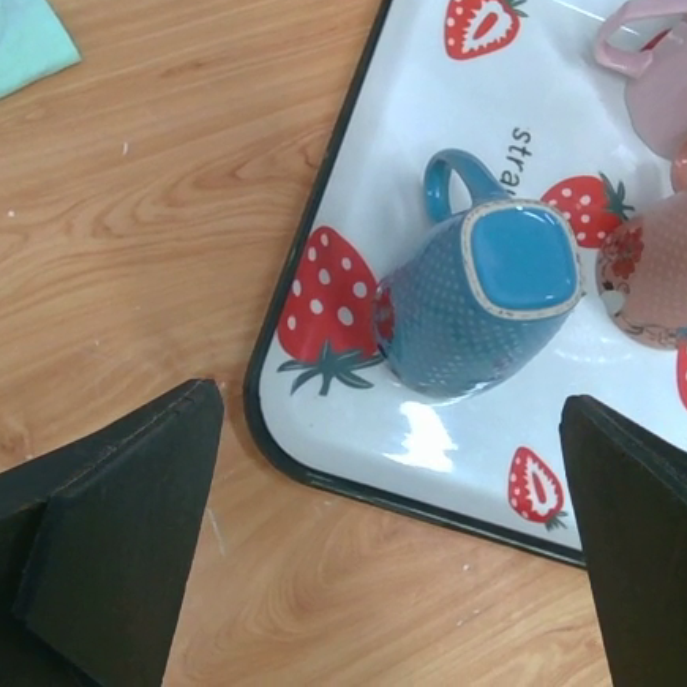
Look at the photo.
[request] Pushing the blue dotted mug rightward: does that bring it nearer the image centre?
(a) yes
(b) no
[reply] b
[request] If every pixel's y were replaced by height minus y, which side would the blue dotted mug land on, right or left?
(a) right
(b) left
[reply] a
